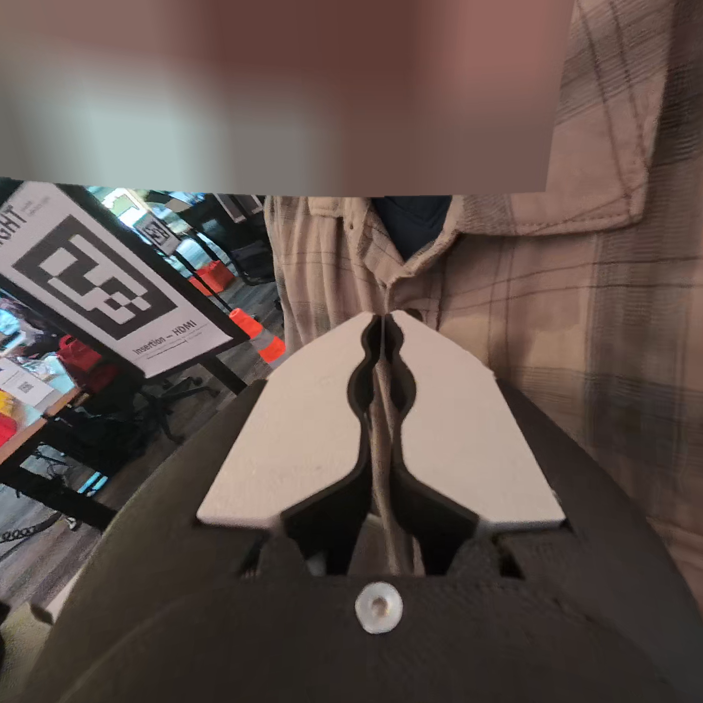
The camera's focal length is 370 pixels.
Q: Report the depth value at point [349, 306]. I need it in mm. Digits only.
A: 249
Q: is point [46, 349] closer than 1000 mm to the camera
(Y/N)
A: N.
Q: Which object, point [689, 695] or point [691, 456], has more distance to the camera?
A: point [691, 456]
